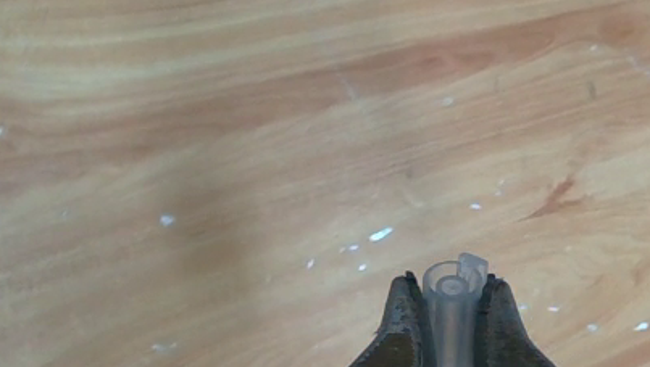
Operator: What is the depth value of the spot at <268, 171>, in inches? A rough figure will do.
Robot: 9 inches
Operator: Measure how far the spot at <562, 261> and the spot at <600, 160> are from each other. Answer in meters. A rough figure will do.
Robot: 0.04 meters
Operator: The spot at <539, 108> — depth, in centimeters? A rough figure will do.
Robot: 26 centimeters
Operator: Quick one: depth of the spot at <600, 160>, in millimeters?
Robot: 270 millimeters
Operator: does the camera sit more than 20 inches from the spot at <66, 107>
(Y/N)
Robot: N
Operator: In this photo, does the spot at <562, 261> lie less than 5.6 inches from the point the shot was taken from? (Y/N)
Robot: N
